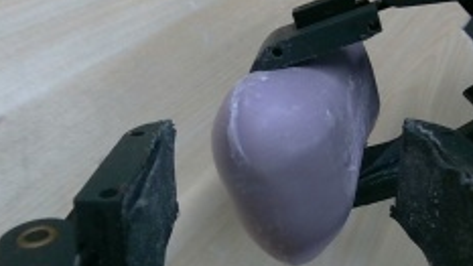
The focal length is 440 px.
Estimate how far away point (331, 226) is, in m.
0.118
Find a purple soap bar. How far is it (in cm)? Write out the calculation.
Position in the image: (297, 114)
Edge pixels: (280, 69), (328, 242)
Size in the image = sqrt((328 - 280)^2 + (242 - 69)^2) = 180 px
True size: about 5.0 cm
Distance = focal length * true size / size in the image = 440 * 5.0 / 180 = 12.2 cm
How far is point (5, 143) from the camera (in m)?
0.157
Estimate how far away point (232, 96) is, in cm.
11.6
